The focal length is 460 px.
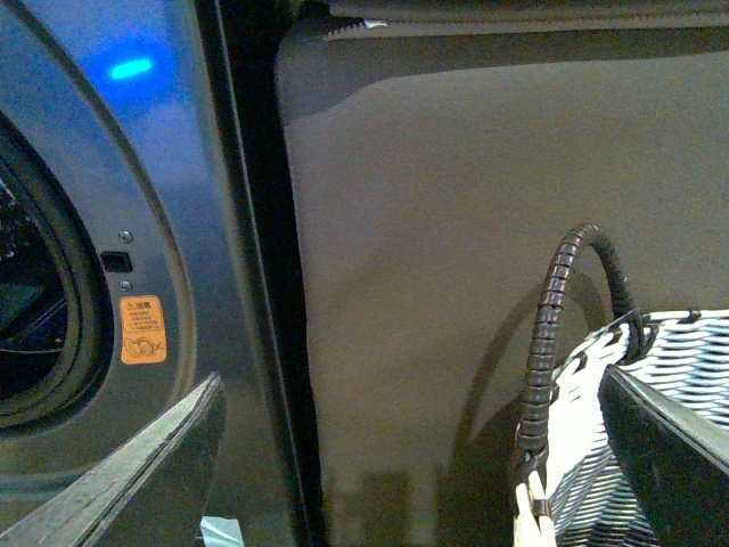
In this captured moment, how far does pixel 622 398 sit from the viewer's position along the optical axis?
9.2 centimetres

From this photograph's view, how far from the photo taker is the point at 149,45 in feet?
0.759

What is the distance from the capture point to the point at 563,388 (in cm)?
24.7

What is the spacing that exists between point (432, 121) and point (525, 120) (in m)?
0.053

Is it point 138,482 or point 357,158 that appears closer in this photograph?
point 138,482

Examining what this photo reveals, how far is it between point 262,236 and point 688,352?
0.311 metres

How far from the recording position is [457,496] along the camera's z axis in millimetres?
434

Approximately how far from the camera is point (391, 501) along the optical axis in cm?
44.6

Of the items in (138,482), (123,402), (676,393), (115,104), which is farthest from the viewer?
(123,402)

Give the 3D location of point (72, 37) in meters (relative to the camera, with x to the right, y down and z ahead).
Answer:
(-0.150, -0.124, 0.231)

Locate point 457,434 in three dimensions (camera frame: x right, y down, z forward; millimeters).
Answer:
(80, 135, 391)

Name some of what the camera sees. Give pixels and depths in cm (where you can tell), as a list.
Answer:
- brown-grey panel (478, 262): 30.7 cm
- black-and-white woven basket (590, 442)
- dark handle (558, 309): 19.7 cm

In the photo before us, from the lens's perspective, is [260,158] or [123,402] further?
[123,402]

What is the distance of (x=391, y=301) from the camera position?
0.328 metres

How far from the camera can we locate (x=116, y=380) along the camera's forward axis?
0.370 metres

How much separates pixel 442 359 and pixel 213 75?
249 millimetres

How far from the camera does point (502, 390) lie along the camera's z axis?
0.363 m

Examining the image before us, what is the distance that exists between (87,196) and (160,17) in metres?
0.123
